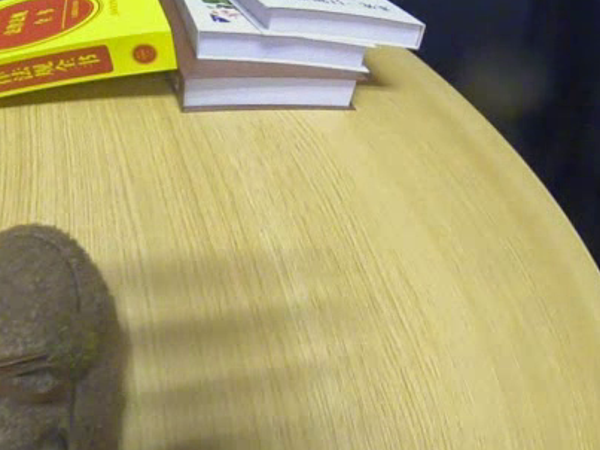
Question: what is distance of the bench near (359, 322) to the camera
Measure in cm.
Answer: 26.5 centimetres

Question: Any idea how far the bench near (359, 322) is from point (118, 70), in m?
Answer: 0.271 metres

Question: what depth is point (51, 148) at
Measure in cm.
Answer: 31.7 centimetres

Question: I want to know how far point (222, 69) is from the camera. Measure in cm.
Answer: 37.0 centimetres

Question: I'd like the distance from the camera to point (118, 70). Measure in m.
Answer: 0.349 metres

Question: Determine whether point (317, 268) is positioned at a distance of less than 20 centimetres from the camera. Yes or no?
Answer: no

